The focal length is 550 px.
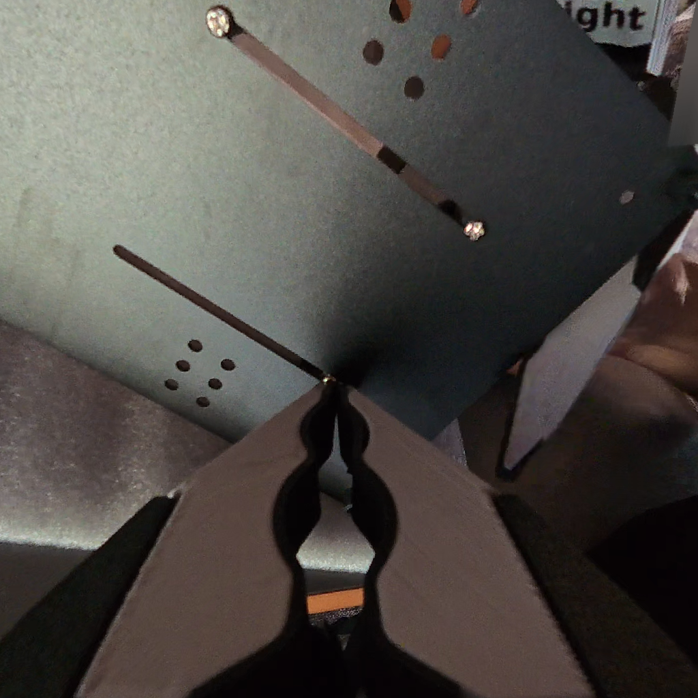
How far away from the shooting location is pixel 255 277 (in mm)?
149

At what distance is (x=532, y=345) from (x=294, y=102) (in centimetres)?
8.6

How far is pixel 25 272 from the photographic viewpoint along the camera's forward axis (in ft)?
0.506

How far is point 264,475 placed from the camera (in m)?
0.097

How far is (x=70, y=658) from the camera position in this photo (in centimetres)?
6.2

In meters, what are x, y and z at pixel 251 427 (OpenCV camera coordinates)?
(-0.032, 0.027, 0.174)

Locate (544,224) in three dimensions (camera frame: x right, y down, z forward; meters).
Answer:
(0.047, -0.028, 0.140)

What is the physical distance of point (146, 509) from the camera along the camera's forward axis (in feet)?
0.290

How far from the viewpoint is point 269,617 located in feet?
0.224

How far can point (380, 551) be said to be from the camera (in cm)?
9.3

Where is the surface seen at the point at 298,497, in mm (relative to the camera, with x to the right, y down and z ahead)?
(-9, 28, 96)

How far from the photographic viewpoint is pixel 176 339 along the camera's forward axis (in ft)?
0.523

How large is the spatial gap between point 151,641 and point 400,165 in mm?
114

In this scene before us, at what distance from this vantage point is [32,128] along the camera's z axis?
0.449ft
